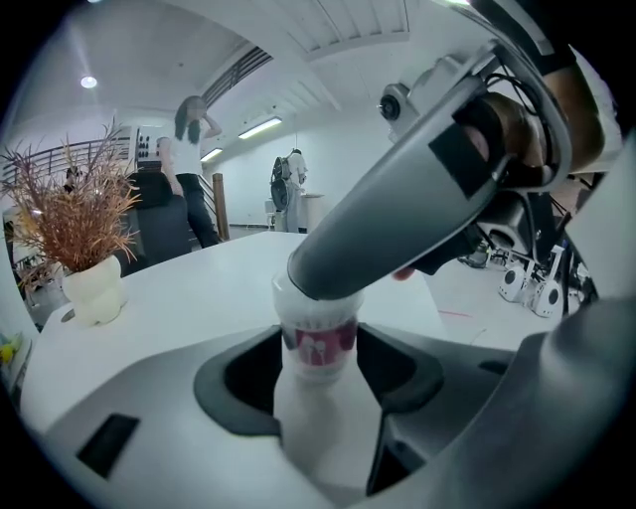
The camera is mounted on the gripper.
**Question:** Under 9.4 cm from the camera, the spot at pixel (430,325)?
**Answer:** No.

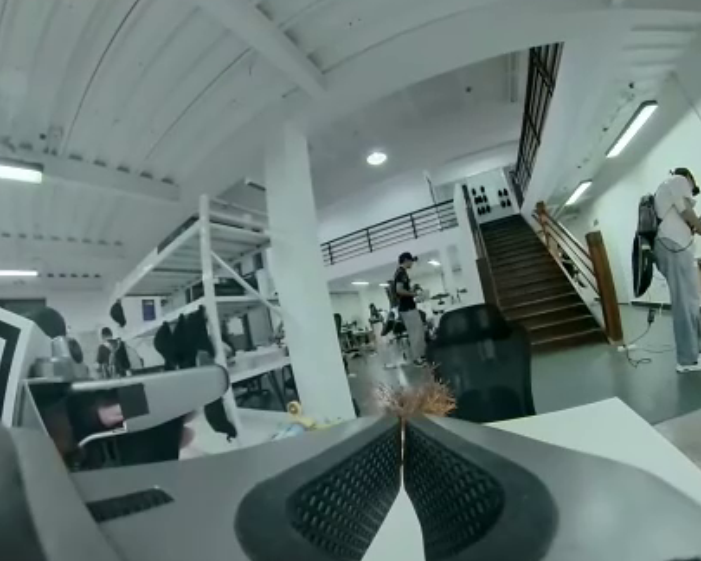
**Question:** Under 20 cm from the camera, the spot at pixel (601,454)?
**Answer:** No.

